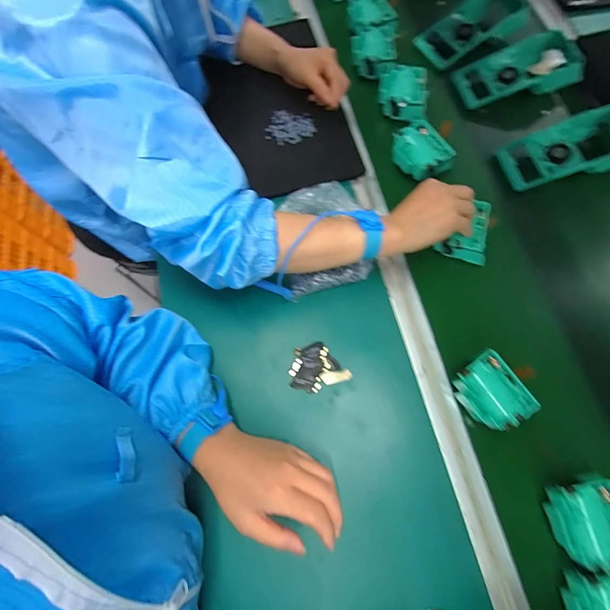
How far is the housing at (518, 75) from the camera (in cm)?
54.9
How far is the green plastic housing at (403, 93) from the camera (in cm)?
52.8
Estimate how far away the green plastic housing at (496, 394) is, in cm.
37.7
